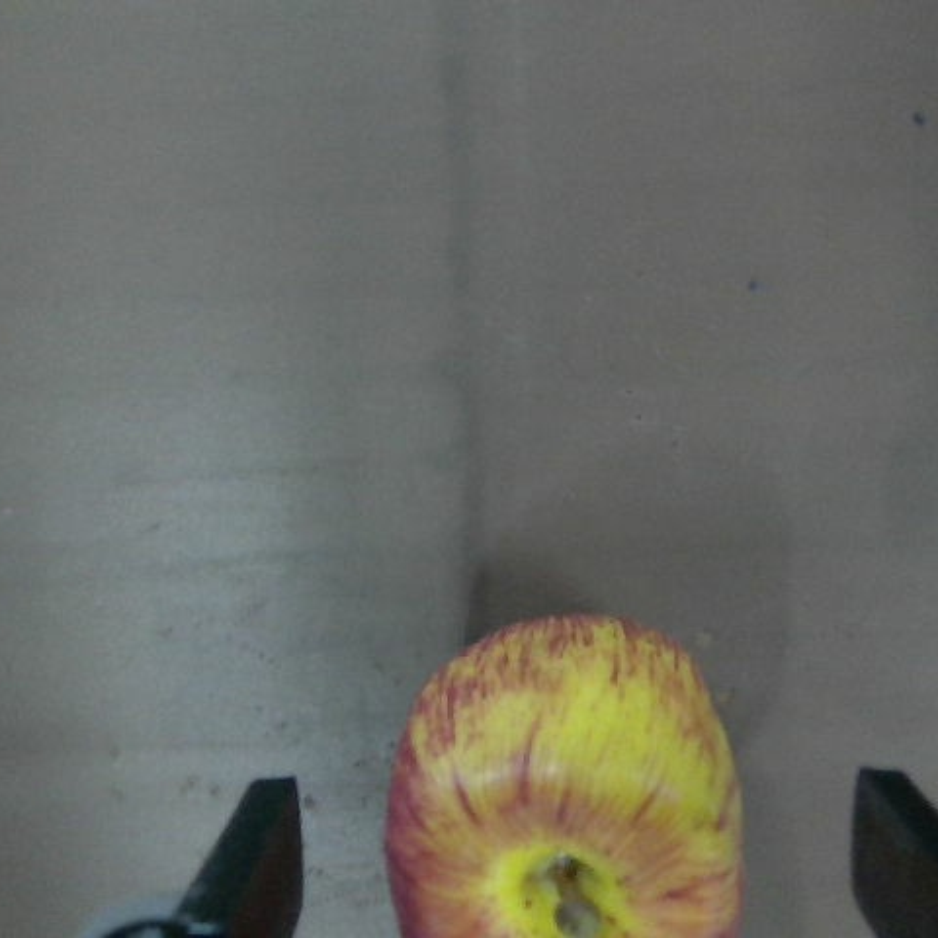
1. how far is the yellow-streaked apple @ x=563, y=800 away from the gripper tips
2.1 cm.
